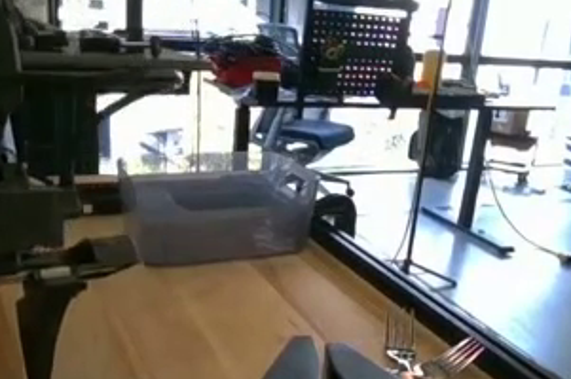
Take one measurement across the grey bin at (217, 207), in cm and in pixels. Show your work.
True span ≈ 19.6 cm
Edge pixels: (128, 215), (313, 199)
Span in pixels = sqrt((313 - 128)^2 + (215 - 199)^2) = 186 px
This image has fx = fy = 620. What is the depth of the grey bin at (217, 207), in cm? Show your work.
Distance from the camera = focal length * true span / span in pixels = 620 * 19.6 / 186 = 65.3 cm
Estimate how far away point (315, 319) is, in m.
0.525
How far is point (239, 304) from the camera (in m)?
0.543
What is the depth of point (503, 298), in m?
2.725
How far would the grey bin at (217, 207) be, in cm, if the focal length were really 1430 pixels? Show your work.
Distance from the camera = focal length * true span / span in pixels = 1430 * 19.6 / 186 = 150.7 cm
